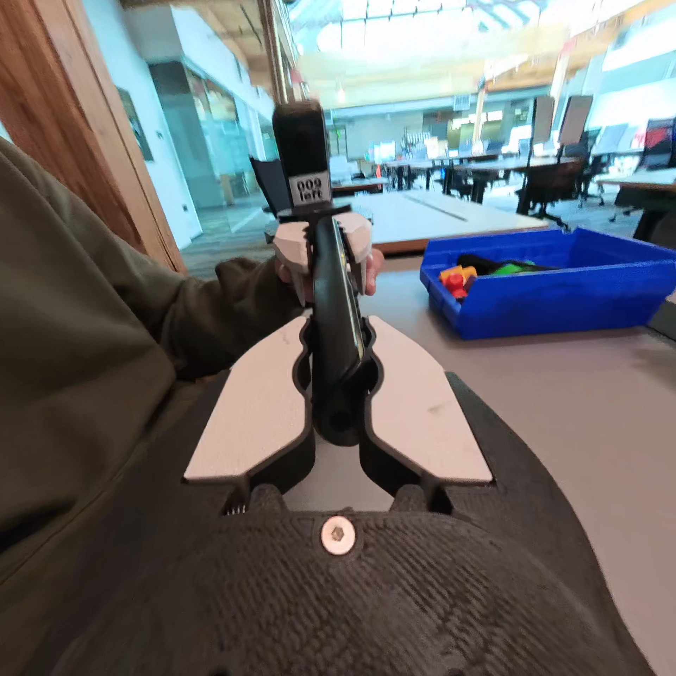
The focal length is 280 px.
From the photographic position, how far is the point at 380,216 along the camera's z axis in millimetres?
1123

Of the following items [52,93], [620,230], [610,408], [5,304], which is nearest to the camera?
[5,304]

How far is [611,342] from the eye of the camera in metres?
0.392

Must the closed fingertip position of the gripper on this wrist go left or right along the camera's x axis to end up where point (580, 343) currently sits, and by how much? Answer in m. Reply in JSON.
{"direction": "right", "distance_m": 0.338}

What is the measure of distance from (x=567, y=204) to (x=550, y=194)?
2055 millimetres

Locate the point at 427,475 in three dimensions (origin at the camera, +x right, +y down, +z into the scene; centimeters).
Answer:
(2.0, 3.1, 6.4)

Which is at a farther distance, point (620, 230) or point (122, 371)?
point (620, 230)

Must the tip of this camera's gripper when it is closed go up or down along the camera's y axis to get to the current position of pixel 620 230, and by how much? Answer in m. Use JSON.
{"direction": "up", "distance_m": 1.202}

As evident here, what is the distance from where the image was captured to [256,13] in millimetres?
4267

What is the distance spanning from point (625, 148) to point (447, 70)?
10.030 ft

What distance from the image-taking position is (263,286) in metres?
0.358

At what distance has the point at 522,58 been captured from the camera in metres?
4.764

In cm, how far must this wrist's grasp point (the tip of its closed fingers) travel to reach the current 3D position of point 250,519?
10.3

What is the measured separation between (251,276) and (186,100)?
5657 mm

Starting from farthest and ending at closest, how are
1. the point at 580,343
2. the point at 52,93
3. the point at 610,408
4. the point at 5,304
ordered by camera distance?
the point at 52,93 > the point at 580,343 > the point at 610,408 > the point at 5,304

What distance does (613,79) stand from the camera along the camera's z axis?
455.8 cm

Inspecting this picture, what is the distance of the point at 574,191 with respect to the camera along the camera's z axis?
10.349 feet

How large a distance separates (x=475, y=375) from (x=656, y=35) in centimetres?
739.6

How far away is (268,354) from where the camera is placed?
0.101m

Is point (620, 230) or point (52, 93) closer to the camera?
point (52, 93)

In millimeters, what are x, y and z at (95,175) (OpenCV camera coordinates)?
(-537, -359, 628)

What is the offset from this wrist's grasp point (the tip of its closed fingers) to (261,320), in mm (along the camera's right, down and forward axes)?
(-102, -15, 231)

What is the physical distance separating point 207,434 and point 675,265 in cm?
54.5

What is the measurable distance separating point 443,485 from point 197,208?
5983mm

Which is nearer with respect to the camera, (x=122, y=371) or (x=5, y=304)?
(x=5, y=304)

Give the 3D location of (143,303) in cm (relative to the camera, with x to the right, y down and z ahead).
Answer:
(-25.9, -4.6, 37.8)

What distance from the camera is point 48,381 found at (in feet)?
0.827
